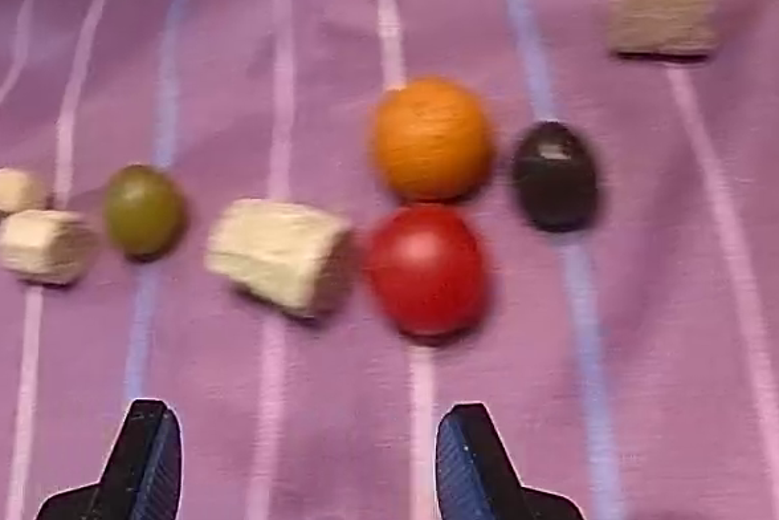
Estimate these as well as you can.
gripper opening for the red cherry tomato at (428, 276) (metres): 0.03
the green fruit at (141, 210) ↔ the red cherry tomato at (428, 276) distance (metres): 0.09
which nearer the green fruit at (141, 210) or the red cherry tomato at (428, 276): red cherry tomato
